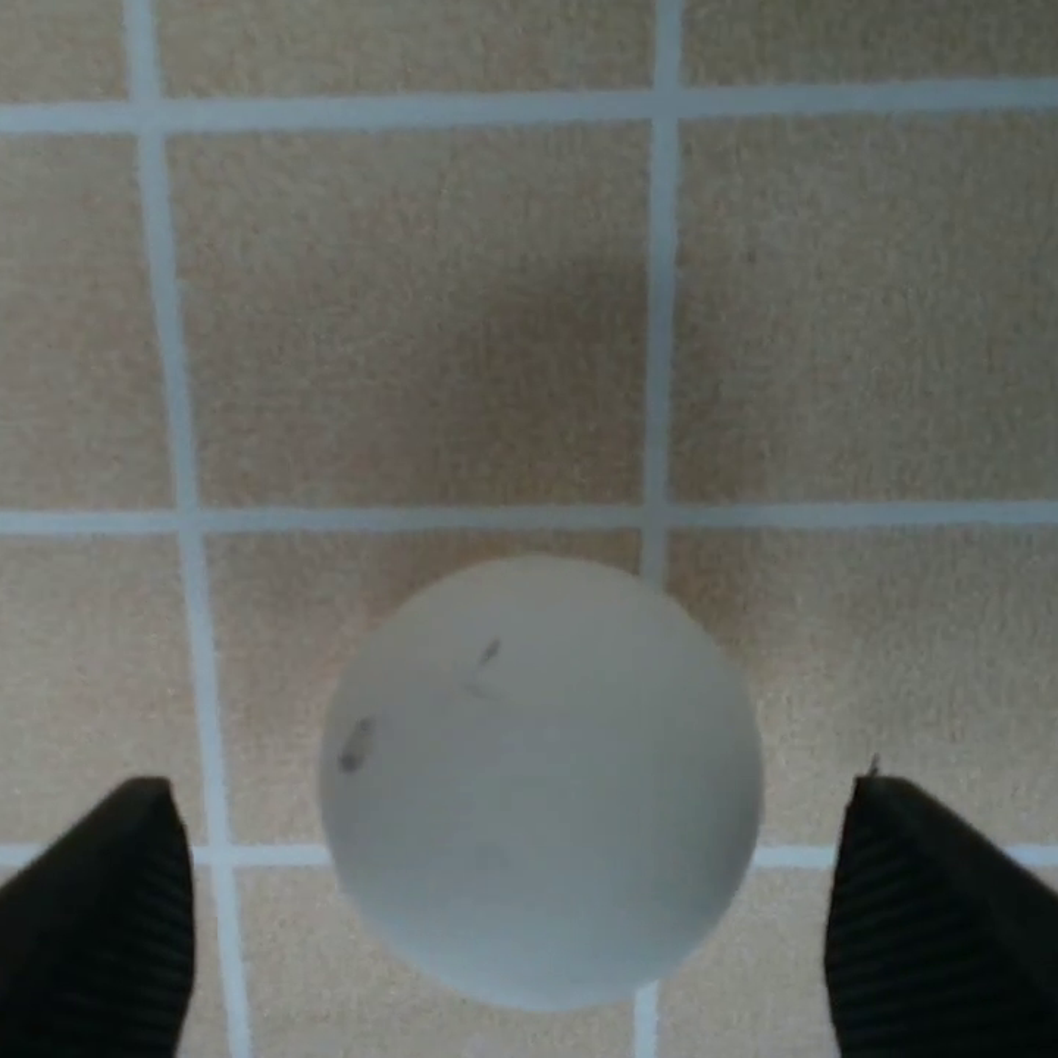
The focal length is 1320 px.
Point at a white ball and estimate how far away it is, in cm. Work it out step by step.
Location: (538, 747)
Edges: (319, 783), (761, 783)
Size in the image = 761 - 319 = 442 px
Physical size: about 3.7 cm
Depth = focal length * physical size / size in the image = 1320 * 3.7 / 442 = 11.0 cm
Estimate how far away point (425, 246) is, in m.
0.13
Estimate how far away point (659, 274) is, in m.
0.13
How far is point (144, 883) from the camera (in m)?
0.10
